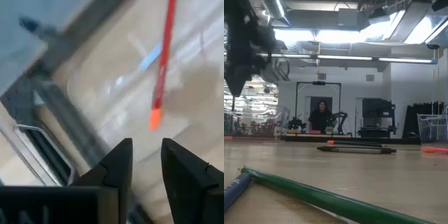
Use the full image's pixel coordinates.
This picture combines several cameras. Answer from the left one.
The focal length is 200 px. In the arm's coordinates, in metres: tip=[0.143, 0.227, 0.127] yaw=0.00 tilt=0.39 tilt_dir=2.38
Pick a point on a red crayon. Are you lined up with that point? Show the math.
Red crayon: at (162, 62)
Where the gripper would land: (170, 120)
Offset right in the picture ≈ -0.009 m
Offset up in the picture ≈ 0.067 m
Picture right, in the arm's axes = (cos(yaw), sin(yaw)) = (cos(0.00), sin(0.00)) = (1.000, 0.000)
Picture up, in the arm's axes = (-sin(yaw), cos(yaw)) = (0.000, 1.000)
Move = offset right × picture right + offset up × picture up = -0.009 × (1.000, 0.000) + 0.067 × (0.000, 1.000) = (-0.009, 0.067) m
Target = tip + move = (0.143, 0.227) + (-0.009, 0.067) = (0.134, 0.294) m
Length of the move = √((-0.009)² + 0.067²) = 0.068 m
Lined up (within 0.02 m)? 0.068 ≥ 0.02, so no
